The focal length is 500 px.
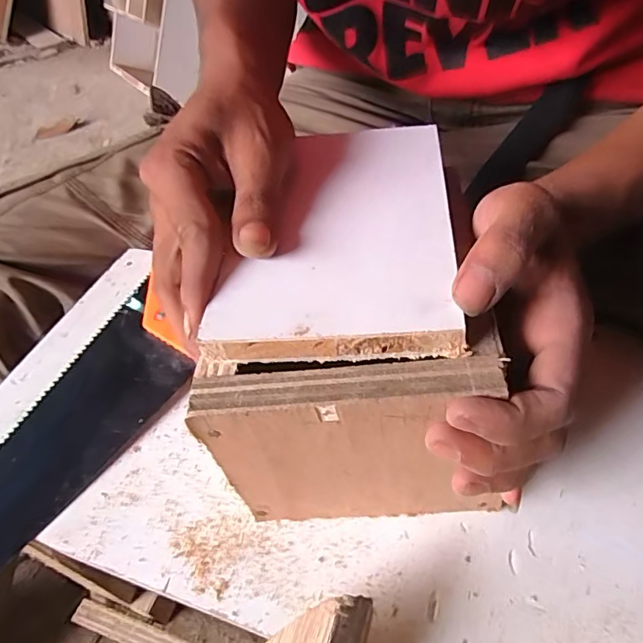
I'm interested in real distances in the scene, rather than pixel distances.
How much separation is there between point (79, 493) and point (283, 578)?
0.433 ft

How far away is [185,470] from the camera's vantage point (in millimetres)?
296

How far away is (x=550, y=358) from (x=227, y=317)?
0.13 m

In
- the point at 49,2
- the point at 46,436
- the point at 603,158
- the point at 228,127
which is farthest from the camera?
the point at 49,2

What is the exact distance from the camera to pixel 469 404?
0.17m

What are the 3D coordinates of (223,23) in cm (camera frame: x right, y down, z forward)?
(-5.8, -17.7, 29.4)

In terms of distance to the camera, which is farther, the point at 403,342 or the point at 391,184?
the point at 391,184

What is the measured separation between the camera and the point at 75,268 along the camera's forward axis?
0.44m

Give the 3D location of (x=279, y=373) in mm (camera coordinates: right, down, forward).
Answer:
(-16, 20, 198)

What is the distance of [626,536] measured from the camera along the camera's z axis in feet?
0.76

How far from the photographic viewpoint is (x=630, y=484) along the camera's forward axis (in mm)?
247

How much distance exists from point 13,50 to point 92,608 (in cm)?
223.9

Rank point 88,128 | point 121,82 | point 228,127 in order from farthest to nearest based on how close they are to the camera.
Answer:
point 121,82, point 88,128, point 228,127

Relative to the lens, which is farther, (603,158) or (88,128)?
(88,128)

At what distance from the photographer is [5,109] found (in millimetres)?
1533

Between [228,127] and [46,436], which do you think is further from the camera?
[46,436]

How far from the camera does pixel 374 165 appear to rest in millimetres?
267

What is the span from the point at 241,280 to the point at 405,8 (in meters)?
0.21

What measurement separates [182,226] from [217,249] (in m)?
0.02

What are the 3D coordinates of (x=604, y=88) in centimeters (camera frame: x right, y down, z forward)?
(21.0, -17.3, 35.3)

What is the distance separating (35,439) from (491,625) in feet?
0.92

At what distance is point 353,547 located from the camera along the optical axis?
9.96 inches

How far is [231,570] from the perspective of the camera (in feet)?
0.83
